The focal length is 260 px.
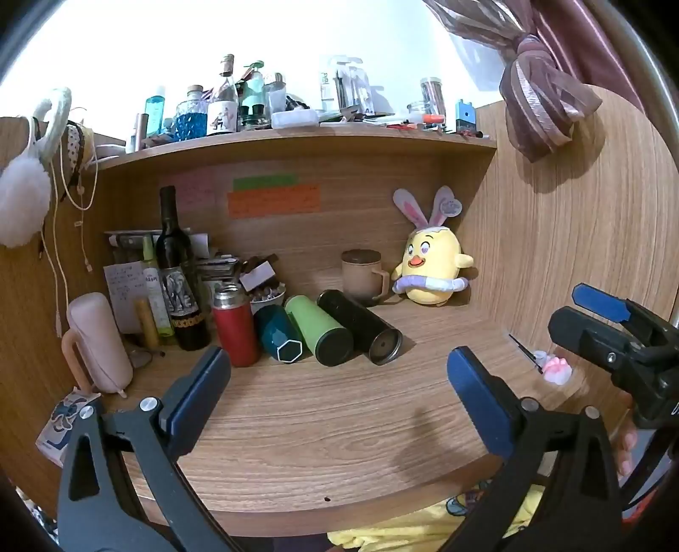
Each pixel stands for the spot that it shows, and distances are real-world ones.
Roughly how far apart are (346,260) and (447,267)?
22.0cm

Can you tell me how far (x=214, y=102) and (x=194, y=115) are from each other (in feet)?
0.127

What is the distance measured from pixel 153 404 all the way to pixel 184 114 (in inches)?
17.13

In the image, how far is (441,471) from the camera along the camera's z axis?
0.195m

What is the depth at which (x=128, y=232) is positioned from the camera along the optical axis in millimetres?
377

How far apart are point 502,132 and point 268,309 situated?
0.547 m

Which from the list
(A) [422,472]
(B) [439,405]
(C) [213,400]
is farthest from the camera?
(B) [439,405]

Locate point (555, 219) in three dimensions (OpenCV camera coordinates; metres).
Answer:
(0.345, -0.090, 0.303)

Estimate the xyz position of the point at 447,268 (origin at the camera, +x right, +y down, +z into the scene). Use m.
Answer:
(0.229, -0.017, 0.519)

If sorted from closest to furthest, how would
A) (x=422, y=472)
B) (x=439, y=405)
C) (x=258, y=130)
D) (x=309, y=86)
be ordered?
(x=422, y=472) → (x=439, y=405) → (x=258, y=130) → (x=309, y=86)

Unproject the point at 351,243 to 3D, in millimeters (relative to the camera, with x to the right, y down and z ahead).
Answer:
(30, -79, 631)

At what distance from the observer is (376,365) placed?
0.388 metres

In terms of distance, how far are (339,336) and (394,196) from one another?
384 mm

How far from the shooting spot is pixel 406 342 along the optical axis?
1.474ft

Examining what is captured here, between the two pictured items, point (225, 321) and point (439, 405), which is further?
point (225, 321)

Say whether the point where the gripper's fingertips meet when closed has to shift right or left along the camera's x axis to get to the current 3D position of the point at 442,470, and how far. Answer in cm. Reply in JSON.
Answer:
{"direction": "right", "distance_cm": 10.6}

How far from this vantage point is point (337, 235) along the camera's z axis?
61.8 centimetres

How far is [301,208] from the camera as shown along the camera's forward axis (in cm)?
58.2

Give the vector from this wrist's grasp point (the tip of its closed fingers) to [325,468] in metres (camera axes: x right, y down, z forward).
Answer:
(-0.013, 0.162, 0.086)

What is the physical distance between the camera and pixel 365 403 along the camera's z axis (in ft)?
1.023

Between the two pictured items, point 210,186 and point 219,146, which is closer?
point 219,146

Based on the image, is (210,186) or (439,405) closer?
(439,405)

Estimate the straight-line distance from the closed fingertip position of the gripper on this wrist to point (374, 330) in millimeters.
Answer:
267

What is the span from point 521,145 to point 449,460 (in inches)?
16.52

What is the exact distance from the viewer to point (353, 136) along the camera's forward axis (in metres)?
0.360

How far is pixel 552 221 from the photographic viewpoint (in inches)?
12.18

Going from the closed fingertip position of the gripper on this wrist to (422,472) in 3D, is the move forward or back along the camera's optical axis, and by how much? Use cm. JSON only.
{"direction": "forward", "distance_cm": 6.9}
